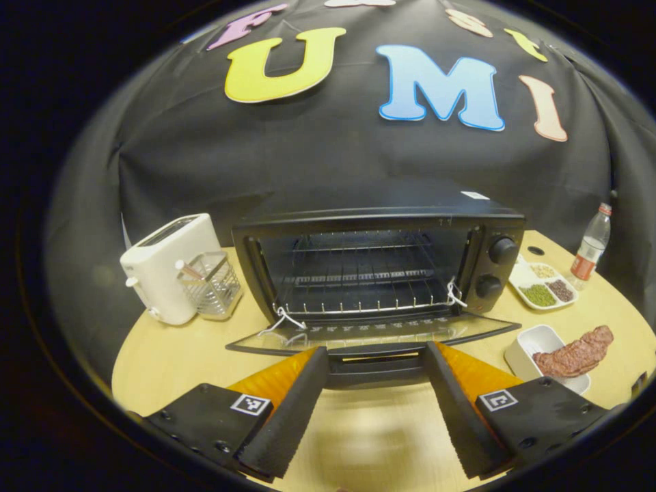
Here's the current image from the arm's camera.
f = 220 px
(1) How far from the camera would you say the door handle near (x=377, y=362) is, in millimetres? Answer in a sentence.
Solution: The door handle near (x=377, y=362) sits 141 millimetres from the camera.
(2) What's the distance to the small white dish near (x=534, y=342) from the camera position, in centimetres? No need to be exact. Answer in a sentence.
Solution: From where the picture was taken, the small white dish near (x=534, y=342) is about 17 centimetres away.
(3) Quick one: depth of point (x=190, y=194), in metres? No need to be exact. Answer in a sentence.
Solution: In camera coordinates, point (x=190, y=194) has a depth of 0.56 metres.
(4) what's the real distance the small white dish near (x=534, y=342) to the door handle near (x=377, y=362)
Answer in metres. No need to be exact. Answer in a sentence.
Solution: distance from the small white dish near (x=534, y=342) to the door handle near (x=377, y=362) is roughly 0.25 metres
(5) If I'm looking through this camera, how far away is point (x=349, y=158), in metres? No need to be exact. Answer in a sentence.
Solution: The depth of point (x=349, y=158) is 0.47 metres.
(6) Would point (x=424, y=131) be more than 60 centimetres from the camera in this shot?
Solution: no
